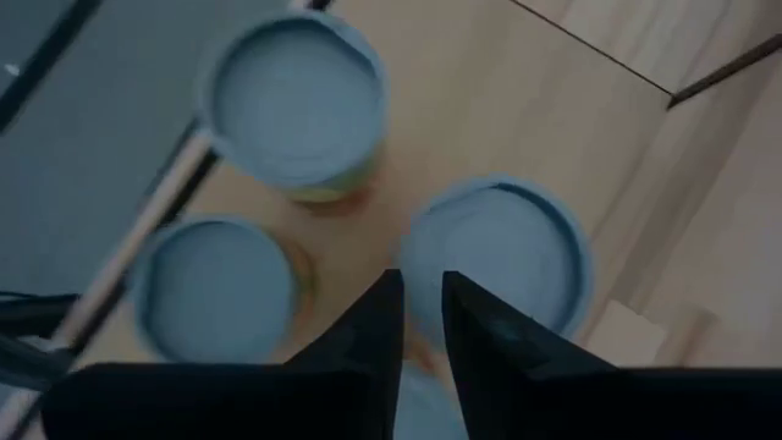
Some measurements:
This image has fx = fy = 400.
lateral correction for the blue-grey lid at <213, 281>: left
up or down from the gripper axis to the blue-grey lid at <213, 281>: down
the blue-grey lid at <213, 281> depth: 160 mm
